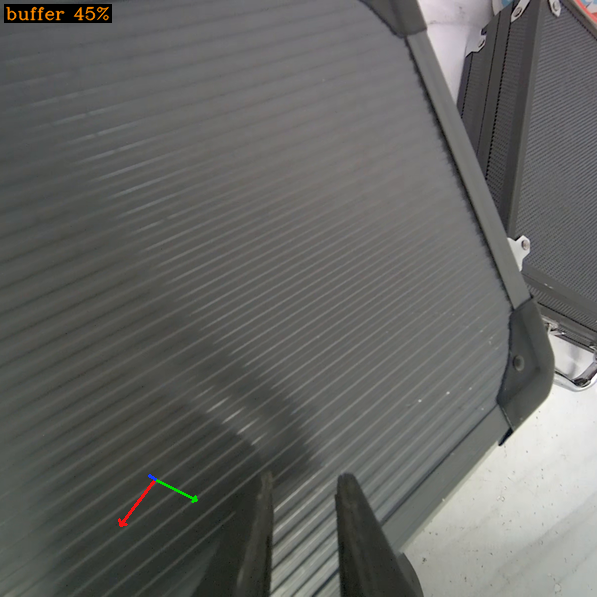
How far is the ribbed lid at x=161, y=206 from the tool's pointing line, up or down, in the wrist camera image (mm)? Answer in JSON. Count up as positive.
{"up_mm": 67}
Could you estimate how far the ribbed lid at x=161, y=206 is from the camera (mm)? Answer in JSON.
{"estimate_mm": 93}
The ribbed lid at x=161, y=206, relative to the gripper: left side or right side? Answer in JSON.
{"estimate": "left"}
